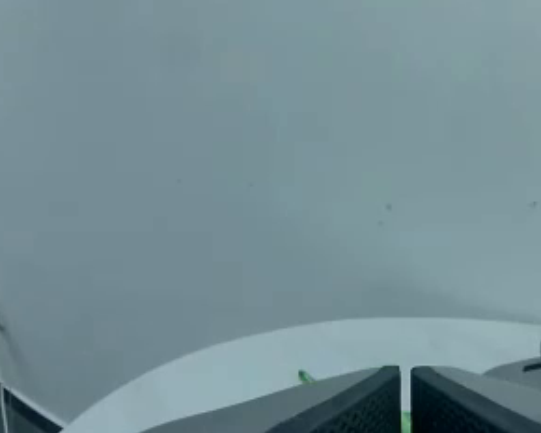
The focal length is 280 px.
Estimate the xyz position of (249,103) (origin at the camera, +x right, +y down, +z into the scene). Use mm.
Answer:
(-38, -166, 428)

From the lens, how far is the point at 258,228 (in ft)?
1.481

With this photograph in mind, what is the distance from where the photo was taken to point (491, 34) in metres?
0.300

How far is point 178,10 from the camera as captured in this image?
441 mm

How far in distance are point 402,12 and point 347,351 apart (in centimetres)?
47.3

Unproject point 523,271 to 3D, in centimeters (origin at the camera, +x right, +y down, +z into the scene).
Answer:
(41.3, 9.5, 33.6)

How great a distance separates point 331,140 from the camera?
40.1 centimetres

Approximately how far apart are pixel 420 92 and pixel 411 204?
171mm

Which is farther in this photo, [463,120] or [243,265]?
[243,265]

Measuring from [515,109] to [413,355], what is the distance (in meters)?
0.402

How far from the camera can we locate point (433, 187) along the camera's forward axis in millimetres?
366

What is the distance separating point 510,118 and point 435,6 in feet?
0.701

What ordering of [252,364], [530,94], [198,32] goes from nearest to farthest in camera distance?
[252,364], [530,94], [198,32]

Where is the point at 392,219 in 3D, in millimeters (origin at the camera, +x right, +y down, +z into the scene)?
(177, 3, 391)

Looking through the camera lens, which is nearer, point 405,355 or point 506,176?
point 405,355

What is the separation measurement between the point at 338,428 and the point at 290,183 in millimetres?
376

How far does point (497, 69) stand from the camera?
1.007ft

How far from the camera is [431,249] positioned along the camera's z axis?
0.380 metres

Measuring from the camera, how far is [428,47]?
33.8 centimetres

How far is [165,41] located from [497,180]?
581mm

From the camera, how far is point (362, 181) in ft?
1.301

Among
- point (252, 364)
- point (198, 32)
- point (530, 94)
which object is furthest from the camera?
point (198, 32)
